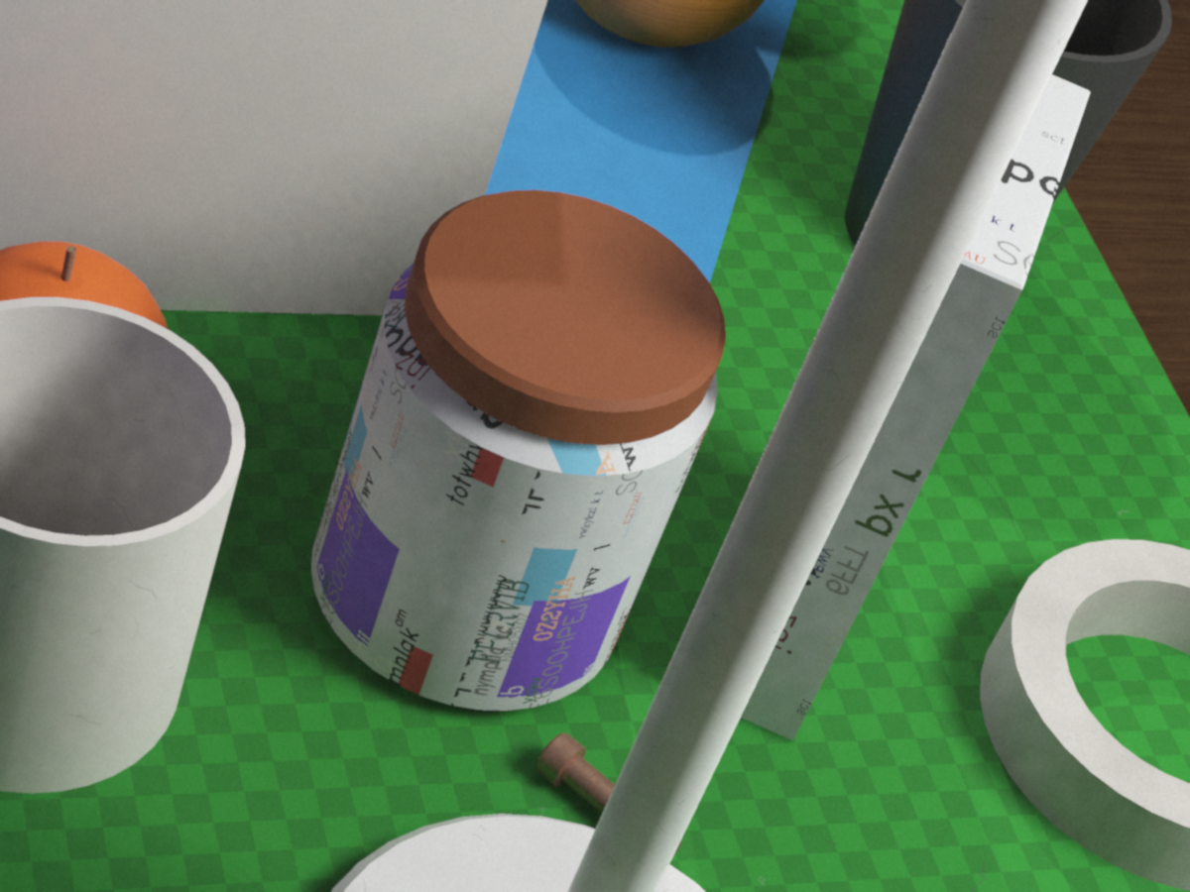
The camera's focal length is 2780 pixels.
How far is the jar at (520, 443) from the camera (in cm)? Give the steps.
True size: about 13.4 cm
Edge pixels: (435, 700), (601, 203)
Apparent size = sqrt((601 - 435)^2 + (700 - 203)^2) = 524 px
Depth = focal length * true size / apparent size = 2780 * 13.4 / 524 = 71.1 cm
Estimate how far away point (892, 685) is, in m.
0.770
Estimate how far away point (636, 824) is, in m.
0.582
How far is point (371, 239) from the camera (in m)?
0.797
